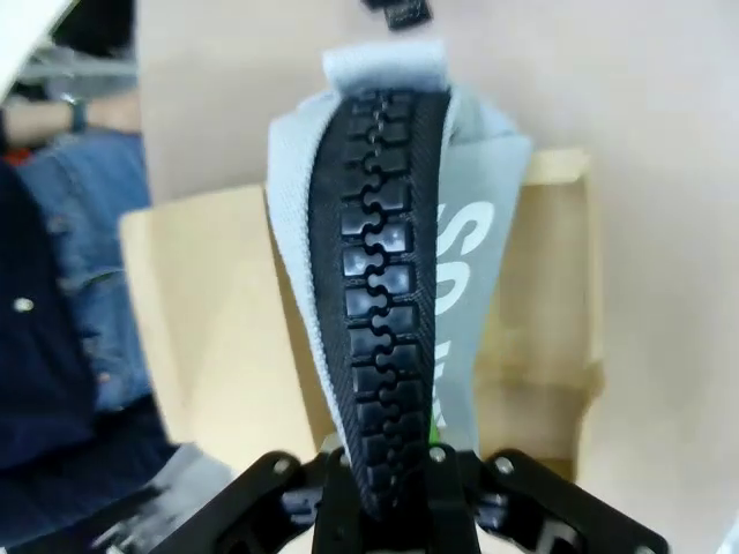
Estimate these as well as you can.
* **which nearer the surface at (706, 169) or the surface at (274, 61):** the surface at (706, 169)
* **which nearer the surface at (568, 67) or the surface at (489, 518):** the surface at (489, 518)
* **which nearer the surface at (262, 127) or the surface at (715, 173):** the surface at (715, 173)
